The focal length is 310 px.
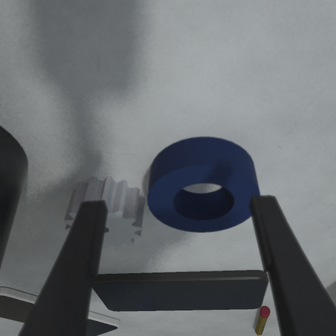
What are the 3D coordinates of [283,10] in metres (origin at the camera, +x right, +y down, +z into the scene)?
(0.040, -0.055, 0.109)

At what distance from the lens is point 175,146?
15.4 cm

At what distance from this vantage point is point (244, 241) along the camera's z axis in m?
0.226

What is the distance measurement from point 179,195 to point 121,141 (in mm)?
46

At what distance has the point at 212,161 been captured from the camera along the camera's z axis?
14.2cm

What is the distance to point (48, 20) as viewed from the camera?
115mm

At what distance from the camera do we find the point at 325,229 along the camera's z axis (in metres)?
0.211

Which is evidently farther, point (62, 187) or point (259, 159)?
point (62, 187)

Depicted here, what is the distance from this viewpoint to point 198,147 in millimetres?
148

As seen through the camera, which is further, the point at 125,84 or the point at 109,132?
the point at 109,132

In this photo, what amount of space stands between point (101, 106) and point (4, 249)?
0.251 feet

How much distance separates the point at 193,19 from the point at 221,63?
21 millimetres

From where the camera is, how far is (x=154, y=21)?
11.3cm

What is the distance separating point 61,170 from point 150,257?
0.111m

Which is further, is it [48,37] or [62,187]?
[62,187]

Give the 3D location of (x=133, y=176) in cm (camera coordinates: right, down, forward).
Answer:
(-1.9, 0.5, 17.7)

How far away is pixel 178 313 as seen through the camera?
1.128ft
